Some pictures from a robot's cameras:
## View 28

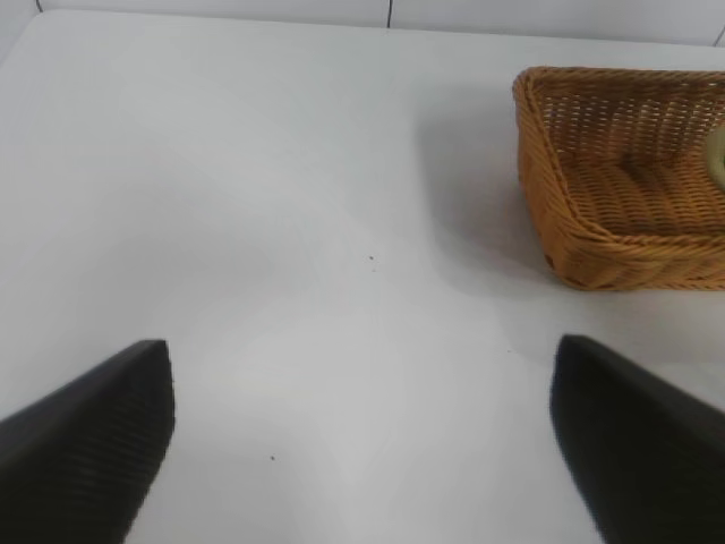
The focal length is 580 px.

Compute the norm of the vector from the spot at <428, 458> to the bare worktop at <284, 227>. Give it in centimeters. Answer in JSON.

{"estimate_cm": 21.0}

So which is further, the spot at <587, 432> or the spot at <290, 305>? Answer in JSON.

{"estimate": "spot at <290, 305>"}

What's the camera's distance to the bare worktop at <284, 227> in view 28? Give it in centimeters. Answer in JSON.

{"estimate_cm": 46.5}

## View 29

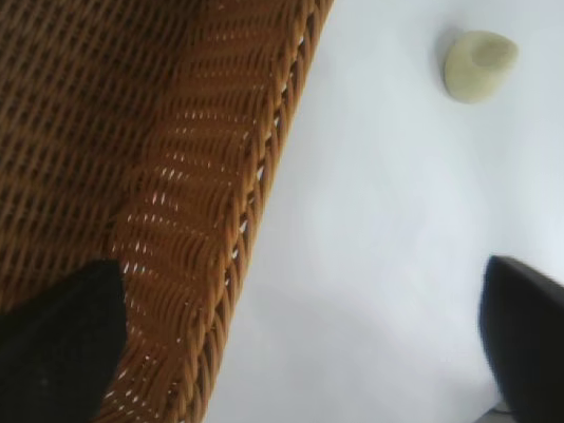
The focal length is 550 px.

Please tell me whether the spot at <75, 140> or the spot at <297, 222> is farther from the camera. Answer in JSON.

{"estimate": "spot at <297, 222>"}

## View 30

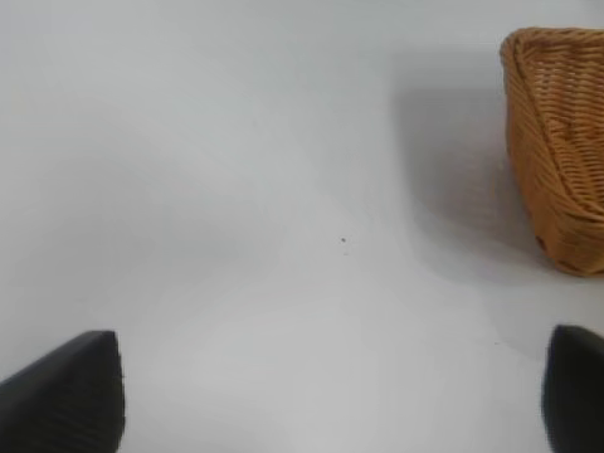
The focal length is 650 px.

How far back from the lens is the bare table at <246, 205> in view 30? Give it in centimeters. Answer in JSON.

{"estimate_cm": 46.9}

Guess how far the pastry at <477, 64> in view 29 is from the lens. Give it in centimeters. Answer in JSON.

{"estimate_cm": 41.3}

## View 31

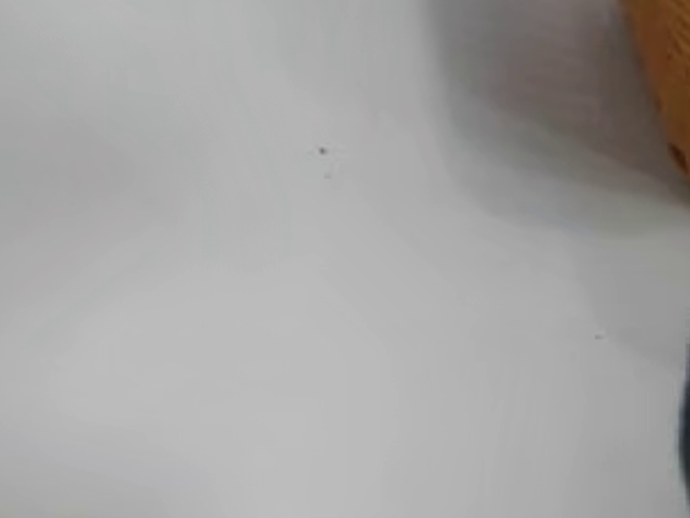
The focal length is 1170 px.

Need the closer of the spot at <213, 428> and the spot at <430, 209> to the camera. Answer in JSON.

{"estimate": "spot at <213, 428>"}

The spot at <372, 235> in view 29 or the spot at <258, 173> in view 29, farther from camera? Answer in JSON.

{"estimate": "spot at <372, 235> in view 29"}

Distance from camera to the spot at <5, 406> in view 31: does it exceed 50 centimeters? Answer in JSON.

{"estimate": false}

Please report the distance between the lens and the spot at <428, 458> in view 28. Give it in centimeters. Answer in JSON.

{"estimate_cm": 35.3}

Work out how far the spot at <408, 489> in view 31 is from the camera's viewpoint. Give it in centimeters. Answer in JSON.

{"estimate_cm": 37.3}

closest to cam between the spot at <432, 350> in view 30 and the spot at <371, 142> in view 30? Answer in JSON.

{"estimate": "spot at <432, 350> in view 30"}

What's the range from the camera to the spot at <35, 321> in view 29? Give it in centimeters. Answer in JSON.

{"estimate_cm": 9.2}

